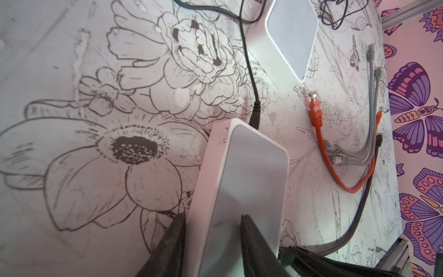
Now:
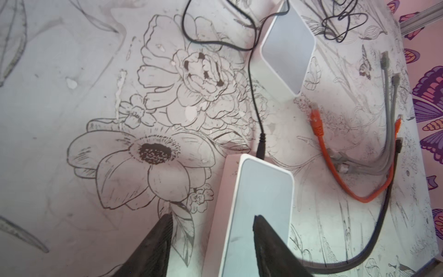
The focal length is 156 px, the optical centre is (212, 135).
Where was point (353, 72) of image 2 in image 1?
[345, 62]
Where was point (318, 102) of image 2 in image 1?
[316, 91]
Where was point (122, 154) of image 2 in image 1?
[86, 151]
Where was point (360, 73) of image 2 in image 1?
[351, 64]
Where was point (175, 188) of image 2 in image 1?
[163, 194]
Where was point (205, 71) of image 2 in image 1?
[200, 45]
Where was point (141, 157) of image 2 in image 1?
[115, 156]
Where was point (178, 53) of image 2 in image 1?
[164, 17]
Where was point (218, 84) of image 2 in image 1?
[215, 63]
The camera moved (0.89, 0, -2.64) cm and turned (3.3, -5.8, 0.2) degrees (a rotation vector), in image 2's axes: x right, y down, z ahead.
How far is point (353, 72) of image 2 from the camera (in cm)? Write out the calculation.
In image 1: (345, 62)
Lens distortion: small, but non-square pixels can throw off triangulation
Estimated depth ≈ 30.9 cm
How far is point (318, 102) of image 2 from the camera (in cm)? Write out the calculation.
In image 1: (316, 91)
Lens distortion: small
With the camera's turn undone = (316, 91) rotated by (-3.3, 5.8, -0.2) degrees = (339, 97)
Parallax in x = 339 - 318 = 21 px
Pixels from centre = 339 - 212 = 127 px
Depth = (focal length * move right - pixels from centre * move ahead) / parallax = (156 * 0.89 - 127 * (-2.64)) / 21 = (138.84 - (-335.28)) / 21 = 474.12 / 21 = 22.6 cm
